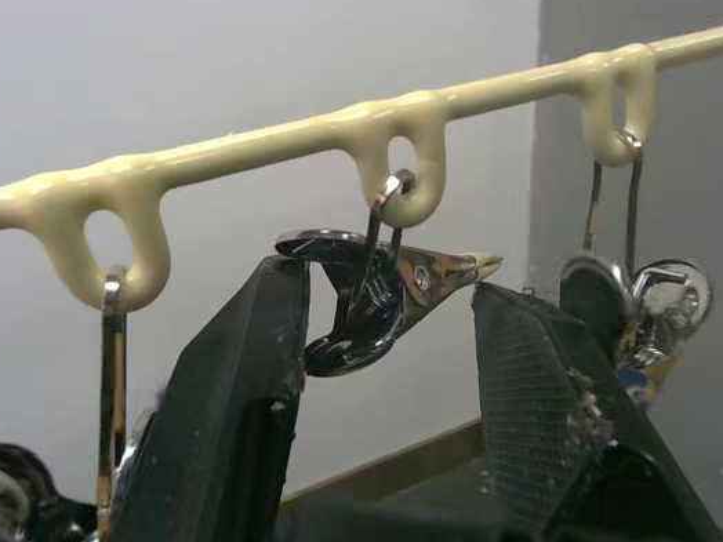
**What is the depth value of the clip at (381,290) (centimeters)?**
10.4 cm

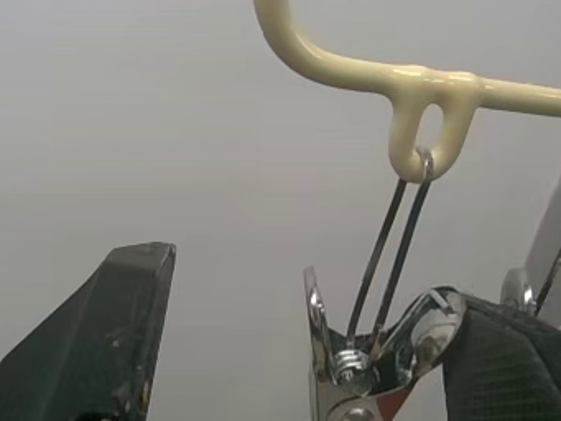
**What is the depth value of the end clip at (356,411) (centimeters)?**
11.5 cm

